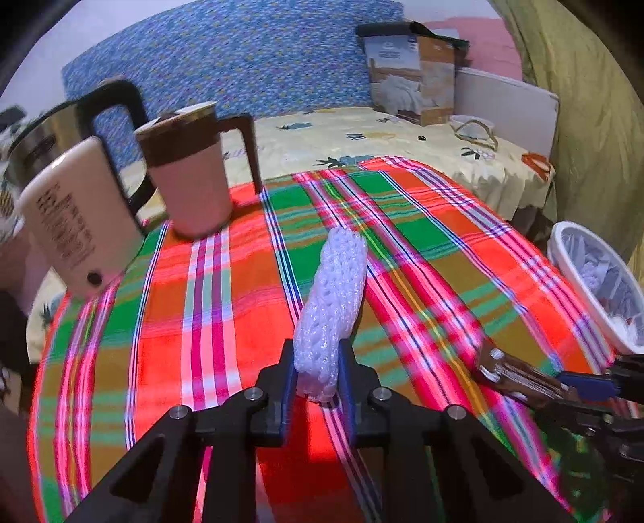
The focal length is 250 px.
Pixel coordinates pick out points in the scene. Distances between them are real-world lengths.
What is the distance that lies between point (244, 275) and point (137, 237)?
0.168m

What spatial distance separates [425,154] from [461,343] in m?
0.598

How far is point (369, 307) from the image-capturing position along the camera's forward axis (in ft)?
0.518

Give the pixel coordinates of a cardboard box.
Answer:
[415,77]

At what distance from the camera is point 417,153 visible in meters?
0.555

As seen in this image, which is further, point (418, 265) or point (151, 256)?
point (151, 256)

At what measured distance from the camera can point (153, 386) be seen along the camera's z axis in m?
0.124

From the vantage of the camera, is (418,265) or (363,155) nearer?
(418,265)

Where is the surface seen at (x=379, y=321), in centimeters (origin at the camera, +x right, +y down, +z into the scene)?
(3.8, 2.5, 15.0)

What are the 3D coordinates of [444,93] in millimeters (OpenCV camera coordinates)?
(608, -904, 820)

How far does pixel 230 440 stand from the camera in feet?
0.181

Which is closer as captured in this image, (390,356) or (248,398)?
(248,398)

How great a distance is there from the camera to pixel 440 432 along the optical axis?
61mm

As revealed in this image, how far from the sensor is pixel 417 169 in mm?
312

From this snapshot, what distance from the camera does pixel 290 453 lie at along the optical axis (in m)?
0.100

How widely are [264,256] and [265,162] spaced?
0.473 m

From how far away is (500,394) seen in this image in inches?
4.10

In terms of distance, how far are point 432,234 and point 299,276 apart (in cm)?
12.5

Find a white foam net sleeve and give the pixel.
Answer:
(334,306)

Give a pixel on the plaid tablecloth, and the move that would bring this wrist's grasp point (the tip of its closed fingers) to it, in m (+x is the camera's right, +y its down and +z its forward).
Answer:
[226, 322], offset (-0.062, -0.007, 0.027)

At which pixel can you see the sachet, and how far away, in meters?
(519, 376), 0.098 meters
